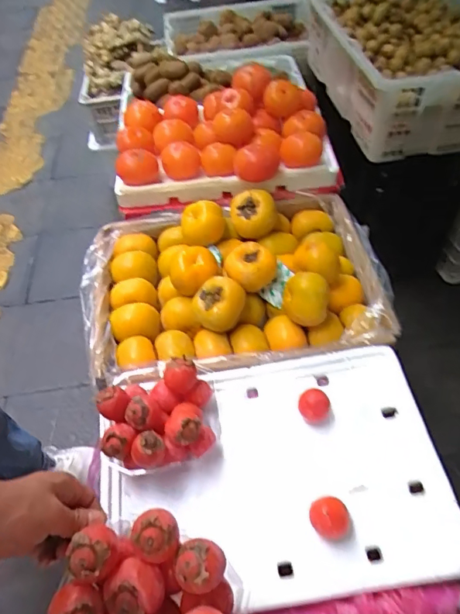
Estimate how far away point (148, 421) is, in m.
0.586
